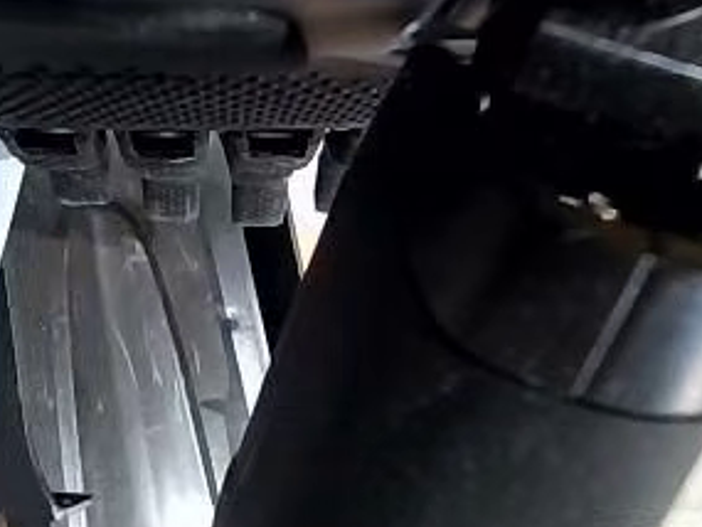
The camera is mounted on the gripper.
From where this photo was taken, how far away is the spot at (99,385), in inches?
9.8 inches
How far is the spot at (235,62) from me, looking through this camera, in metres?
0.063 metres
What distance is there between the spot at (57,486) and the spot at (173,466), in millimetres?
51 millimetres
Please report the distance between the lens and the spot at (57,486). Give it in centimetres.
23.3 centimetres
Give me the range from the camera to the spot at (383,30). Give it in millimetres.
59 millimetres
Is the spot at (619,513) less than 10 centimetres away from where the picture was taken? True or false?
True
